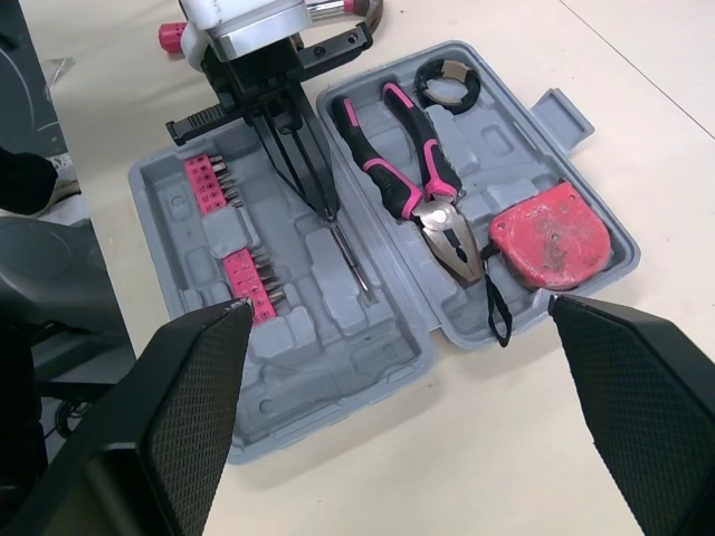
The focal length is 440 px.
Tell me how much more distant the small tape roll located at [446, 80] is than the spot at [315, 461]. Answer in metres. Leave out the unit.
=> 0.092
Between the spot at [315, 461] and the small tape roll located at [446, 80], how far is it, in metres? Leave out the unit.
=> 0.264
i need the depth for the spot at [430, 447]
Answer in metres. Leave out the unit.
=> 0.222
What's the distance from my viewpoint to the spot at [351, 427], in metres? Leave out the unit.
=> 0.227
the camera and the spot at [276, 325] less than 0.51 metres apart? Answer yes or no.
=> Yes
Need depth of the spot at [470, 390] from the camera. Answer in metres. Leave out the unit.
=> 0.232
Can you estimate how far the spot at [430, 447] is from the spot at [351, 427], in metres? Leave out the unit.
=> 0.042
